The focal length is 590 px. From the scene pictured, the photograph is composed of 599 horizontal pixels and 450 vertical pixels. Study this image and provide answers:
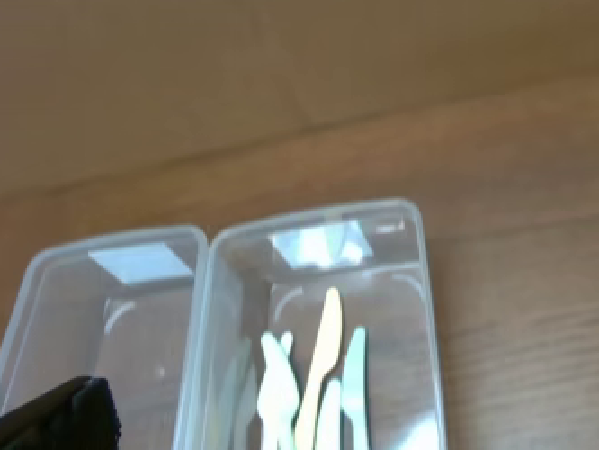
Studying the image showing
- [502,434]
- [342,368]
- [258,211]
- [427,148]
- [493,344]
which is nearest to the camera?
[502,434]

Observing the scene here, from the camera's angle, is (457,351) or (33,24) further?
(33,24)

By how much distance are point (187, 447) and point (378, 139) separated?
14.00 inches

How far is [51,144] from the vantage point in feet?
2.340

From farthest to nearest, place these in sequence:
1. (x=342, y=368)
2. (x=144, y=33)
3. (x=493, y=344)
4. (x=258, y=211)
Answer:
(x=258, y=211) > (x=144, y=33) > (x=342, y=368) > (x=493, y=344)

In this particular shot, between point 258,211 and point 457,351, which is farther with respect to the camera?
point 258,211

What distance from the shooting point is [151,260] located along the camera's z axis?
0.592 meters

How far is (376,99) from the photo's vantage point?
2.055ft

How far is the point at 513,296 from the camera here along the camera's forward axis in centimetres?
49.5

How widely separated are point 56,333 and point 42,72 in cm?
25.5

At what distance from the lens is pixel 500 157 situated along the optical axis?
1.850 feet

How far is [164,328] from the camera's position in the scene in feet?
2.032

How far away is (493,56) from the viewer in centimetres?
56.1

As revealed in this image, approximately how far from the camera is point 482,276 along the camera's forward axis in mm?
515

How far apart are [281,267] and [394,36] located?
0.246 metres

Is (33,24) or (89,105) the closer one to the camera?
(33,24)

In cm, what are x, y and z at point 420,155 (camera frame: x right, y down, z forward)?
(12.8, -7.3, 60.2)

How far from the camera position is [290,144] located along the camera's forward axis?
67.8 centimetres

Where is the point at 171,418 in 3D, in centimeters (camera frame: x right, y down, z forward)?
(-11.3, 17.6, 56.8)

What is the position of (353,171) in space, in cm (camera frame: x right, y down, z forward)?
(6.0, -5.7, 62.5)

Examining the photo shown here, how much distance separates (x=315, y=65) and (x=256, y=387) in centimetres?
31.4

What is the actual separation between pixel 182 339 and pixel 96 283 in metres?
0.106

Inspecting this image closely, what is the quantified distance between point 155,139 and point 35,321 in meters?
0.236
